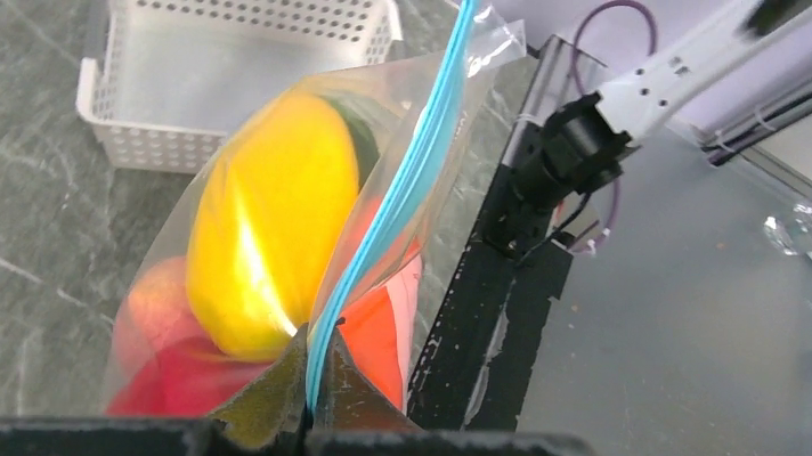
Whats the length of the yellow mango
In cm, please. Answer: Roughly 9.7 centimetres.
